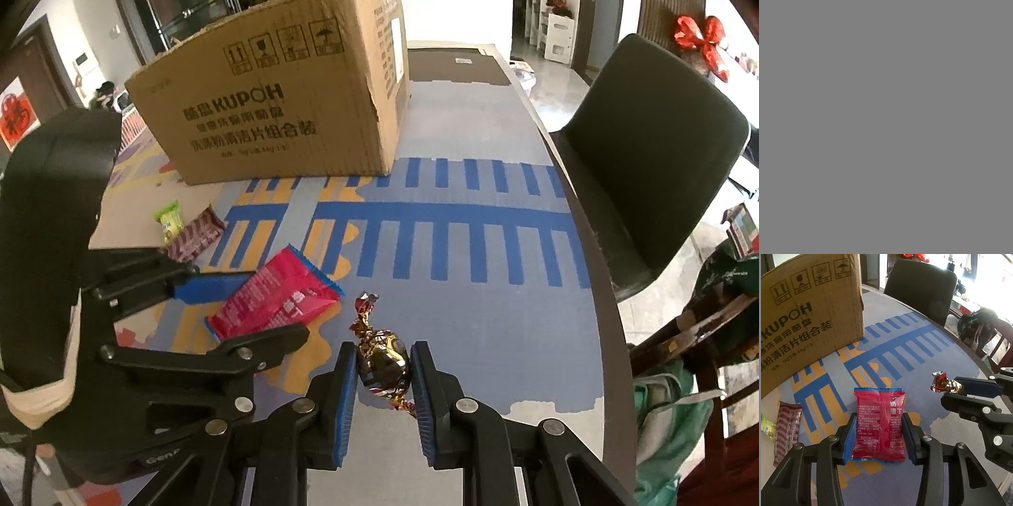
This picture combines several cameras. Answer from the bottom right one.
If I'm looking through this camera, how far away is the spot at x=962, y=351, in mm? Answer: 188 millimeters
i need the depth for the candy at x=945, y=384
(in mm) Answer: 99 millimeters
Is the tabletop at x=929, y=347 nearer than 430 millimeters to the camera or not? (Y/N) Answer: Y
